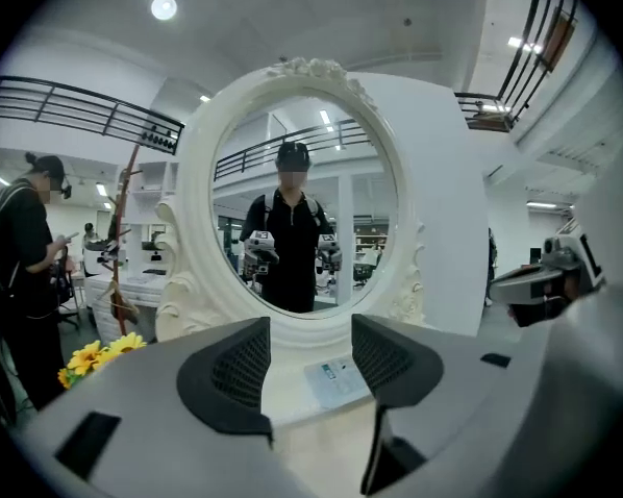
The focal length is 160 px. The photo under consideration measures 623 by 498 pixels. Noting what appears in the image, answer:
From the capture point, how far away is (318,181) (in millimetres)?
3164

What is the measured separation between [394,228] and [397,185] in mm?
122

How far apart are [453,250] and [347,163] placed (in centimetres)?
278.5

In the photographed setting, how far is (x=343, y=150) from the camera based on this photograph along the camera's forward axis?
2902 mm

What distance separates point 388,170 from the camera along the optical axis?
15.83 inches

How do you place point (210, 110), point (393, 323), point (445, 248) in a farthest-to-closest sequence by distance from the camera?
point (445, 248)
point (210, 110)
point (393, 323)

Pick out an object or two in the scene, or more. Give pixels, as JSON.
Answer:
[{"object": "bystander", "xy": [23, 259]}]

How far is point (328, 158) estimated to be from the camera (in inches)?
116.82

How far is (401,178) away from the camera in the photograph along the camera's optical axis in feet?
1.237

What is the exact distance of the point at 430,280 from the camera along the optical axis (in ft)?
2.014

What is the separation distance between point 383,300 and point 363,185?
332.9cm

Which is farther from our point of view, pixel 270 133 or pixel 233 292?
pixel 270 133

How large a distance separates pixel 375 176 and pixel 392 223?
9.667ft

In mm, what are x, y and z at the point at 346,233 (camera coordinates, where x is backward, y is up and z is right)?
(-2999, 292, 677)

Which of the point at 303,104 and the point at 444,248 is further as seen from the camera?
the point at 303,104

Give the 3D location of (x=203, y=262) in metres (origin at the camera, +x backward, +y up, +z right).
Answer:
(-0.224, -0.022, -0.172)

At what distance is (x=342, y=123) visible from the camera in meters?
2.965

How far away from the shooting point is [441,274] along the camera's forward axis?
1.954 ft
